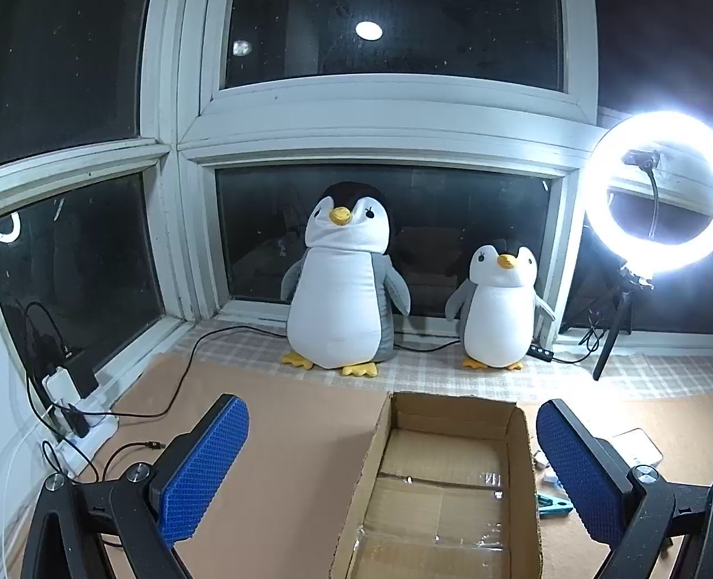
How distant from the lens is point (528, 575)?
194mm

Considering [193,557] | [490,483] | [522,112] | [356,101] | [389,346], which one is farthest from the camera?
[389,346]

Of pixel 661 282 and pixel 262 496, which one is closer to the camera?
pixel 262 496

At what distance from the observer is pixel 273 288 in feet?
2.371

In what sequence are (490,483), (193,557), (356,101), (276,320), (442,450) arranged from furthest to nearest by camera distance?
(276,320) > (356,101) > (442,450) > (490,483) > (193,557)

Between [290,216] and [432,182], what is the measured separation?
0.272 m

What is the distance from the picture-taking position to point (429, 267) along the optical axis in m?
0.629

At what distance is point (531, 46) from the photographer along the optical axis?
403 mm

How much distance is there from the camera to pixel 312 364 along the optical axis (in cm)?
56.9

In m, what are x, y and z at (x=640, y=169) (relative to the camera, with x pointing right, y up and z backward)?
(0.437, 0.194, -0.386)

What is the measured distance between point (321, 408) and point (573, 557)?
15.04 inches

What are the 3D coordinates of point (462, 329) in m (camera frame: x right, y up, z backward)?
(0.177, -0.068, -0.562)

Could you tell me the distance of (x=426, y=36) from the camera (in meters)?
0.437

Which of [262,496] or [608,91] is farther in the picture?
[608,91]

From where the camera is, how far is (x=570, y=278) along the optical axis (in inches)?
20.95

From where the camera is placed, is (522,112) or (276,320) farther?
(276,320)

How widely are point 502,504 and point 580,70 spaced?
621 millimetres

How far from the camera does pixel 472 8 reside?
39.8 centimetres

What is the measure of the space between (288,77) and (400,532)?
668 millimetres

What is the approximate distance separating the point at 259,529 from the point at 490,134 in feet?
1.954

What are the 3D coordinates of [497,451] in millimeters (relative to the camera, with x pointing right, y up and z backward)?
(172, -203, -374)

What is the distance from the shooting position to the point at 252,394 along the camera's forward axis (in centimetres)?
50.2

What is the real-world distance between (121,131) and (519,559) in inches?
32.53
